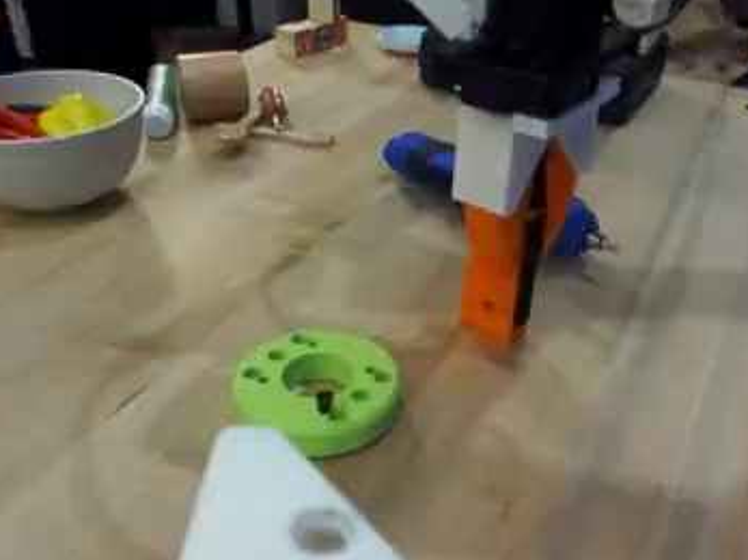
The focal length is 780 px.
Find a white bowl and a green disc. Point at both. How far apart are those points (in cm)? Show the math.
White bowl: pixel (50, 173), depth ≈ 54.7 cm
Green disc: pixel (333, 401), depth ≈ 39.5 cm
Gap across the image ≈ 26.0 cm
Depth gap = 54.7 − 39.5 = 15.2 cm
Straight-line distance = √(gap across the image² + depth gap²) = √(26.0² + 15.2²) = 30.1 cm
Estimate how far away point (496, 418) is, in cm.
42.3
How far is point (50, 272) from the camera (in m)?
0.526
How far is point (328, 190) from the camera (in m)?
0.639
